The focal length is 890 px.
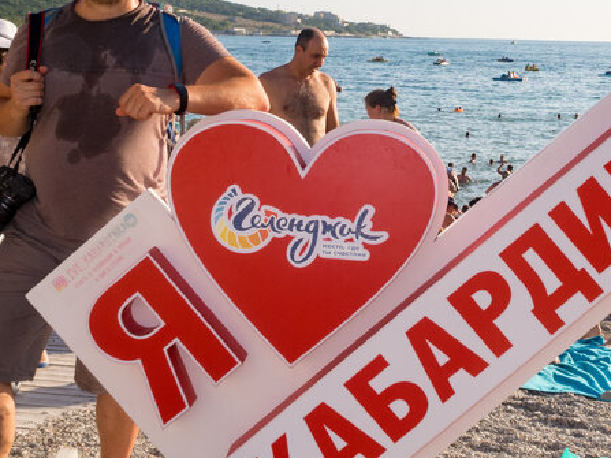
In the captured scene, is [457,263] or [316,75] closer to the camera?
[457,263]

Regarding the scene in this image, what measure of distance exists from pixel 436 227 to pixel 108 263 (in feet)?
3.62

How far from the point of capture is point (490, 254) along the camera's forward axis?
9.29 ft

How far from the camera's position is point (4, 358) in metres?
3.03

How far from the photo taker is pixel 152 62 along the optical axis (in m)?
3.02

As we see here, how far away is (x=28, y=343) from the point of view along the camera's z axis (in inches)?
122

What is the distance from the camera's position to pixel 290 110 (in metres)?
5.86

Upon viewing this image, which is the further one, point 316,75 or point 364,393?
point 316,75

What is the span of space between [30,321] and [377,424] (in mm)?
1219

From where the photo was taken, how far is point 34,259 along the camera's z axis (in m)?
3.09

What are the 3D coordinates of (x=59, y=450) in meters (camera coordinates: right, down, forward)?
(-1.09, 0.98, 4.11)

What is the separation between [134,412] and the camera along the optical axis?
3170 millimetres

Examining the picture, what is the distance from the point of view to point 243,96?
301cm

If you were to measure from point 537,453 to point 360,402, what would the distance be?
1751 millimetres

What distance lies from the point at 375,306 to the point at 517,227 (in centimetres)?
54

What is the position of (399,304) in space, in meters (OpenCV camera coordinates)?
(0.32, 0.24, 2.93)

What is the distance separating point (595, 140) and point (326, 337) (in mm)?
1100

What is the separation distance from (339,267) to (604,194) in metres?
0.89

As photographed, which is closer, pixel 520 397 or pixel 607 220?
pixel 607 220

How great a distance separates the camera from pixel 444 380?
2893mm

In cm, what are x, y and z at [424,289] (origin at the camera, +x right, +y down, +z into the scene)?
(39, 19, 290)
